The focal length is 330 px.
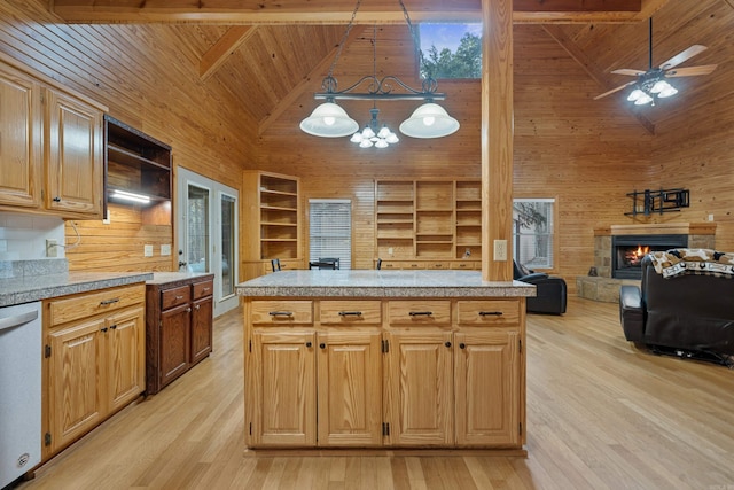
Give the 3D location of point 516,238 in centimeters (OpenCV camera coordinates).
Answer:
(323, -15, 716)

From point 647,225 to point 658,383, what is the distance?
15.4 feet

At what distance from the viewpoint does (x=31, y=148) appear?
6.46ft

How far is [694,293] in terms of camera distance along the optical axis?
126 inches

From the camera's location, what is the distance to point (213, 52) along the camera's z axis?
4.37 meters

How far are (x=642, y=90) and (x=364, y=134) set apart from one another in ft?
12.9

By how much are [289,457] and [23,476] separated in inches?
52.4

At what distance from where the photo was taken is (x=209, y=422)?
7.41ft

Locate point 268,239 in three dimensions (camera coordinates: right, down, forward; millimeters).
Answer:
(-1832, -107, 6199)

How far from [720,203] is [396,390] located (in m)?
7.17

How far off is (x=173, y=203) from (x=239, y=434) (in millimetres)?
2850

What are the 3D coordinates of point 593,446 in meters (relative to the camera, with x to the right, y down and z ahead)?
(1.35, 1.20, 1.97)

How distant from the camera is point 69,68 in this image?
261 cm

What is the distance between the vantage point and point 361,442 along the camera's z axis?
6.16 ft

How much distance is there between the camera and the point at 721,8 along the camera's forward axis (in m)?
4.69

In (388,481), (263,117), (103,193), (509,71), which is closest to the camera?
(388,481)

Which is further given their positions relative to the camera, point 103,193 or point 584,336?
point 584,336

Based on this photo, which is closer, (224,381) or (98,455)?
(98,455)

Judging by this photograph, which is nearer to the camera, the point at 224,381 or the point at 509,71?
the point at 509,71

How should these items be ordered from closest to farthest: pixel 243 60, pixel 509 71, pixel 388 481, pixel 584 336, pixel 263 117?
pixel 388 481 → pixel 509 71 → pixel 584 336 → pixel 243 60 → pixel 263 117

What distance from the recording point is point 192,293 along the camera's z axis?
3.02 metres

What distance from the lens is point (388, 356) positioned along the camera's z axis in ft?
6.12

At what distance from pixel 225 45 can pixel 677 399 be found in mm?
5951
